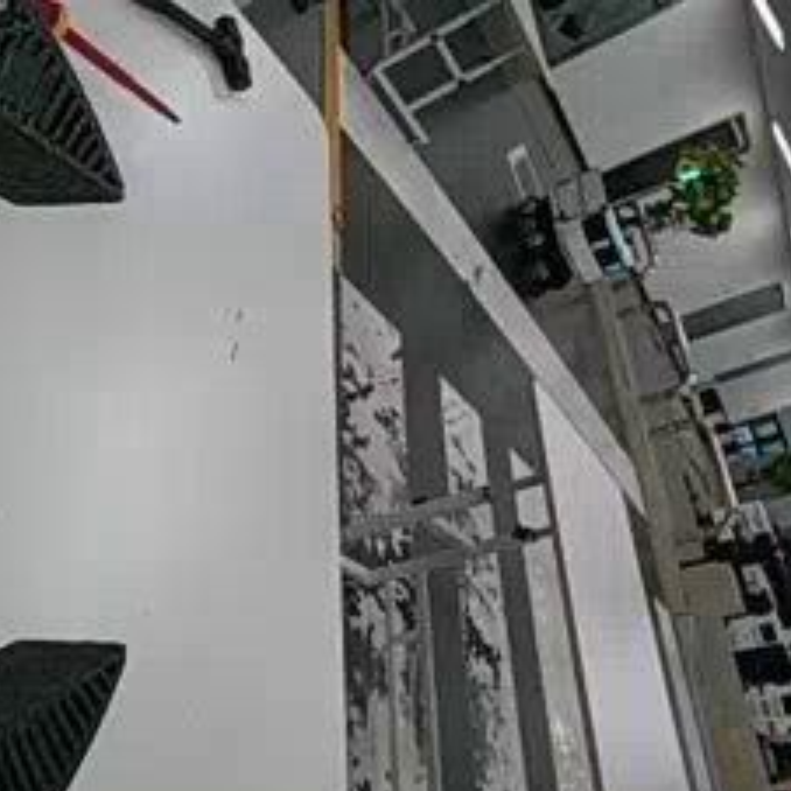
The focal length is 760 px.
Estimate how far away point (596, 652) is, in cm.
124.0
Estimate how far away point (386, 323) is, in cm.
283.2
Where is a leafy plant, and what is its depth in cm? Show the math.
Pixel: (694, 211)
Edges: (689, 230), (700, 143)
Size in the image = sqrt((700 - 689)^2 + (230 - 143)^2) = 88 px
True size: about 87.8 cm
Distance = focal length * true size / size in the image = 760 * 87.8 / 88 = 758.3 cm
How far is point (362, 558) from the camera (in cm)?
213.9
